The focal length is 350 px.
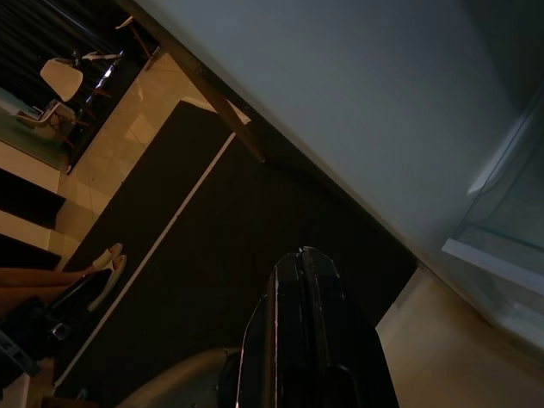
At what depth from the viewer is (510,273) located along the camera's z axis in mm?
284

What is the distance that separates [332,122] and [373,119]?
3.0cm

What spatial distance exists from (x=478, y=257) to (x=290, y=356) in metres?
0.269

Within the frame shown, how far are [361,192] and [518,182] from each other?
5.83 inches

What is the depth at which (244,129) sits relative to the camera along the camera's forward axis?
99.7 centimetres

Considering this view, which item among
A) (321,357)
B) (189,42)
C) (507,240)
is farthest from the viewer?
(507,240)

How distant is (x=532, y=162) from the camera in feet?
0.930

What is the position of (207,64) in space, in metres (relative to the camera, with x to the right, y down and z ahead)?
(-0.030, -0.065, 0.161)

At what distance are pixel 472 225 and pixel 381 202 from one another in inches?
3.52

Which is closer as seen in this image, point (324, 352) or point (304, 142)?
point (324, 352)

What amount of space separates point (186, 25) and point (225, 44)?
0.72 inches

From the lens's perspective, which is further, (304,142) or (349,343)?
(304,142)

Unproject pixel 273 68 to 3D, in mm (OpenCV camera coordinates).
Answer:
(1, -66, 168)

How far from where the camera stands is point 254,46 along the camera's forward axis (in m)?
0.160

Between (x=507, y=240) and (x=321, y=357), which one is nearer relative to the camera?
(x=321, y=357)

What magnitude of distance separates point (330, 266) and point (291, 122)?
11.3cm

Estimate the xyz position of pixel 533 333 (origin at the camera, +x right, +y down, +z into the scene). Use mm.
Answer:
(293, 145, 394)

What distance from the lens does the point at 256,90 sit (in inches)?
6.63

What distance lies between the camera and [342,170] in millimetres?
214

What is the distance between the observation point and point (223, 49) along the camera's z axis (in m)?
0.155

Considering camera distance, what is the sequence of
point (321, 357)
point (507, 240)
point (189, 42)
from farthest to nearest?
point (507, 240)
point (189, 42)
point (321, 357)

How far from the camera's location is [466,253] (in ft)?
0.916

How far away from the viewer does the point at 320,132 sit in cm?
19.6
